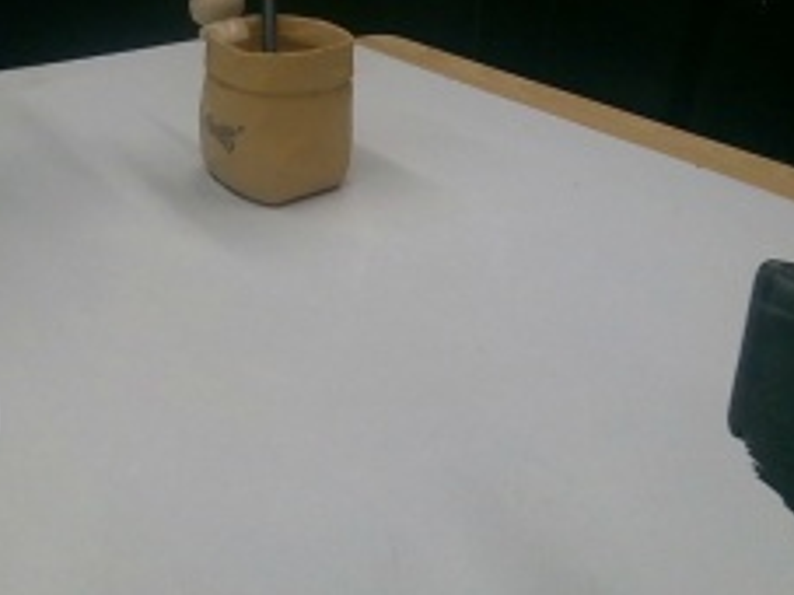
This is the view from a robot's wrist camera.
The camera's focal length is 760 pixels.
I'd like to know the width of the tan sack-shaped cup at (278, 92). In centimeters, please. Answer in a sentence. It measures about 7.6 cm.
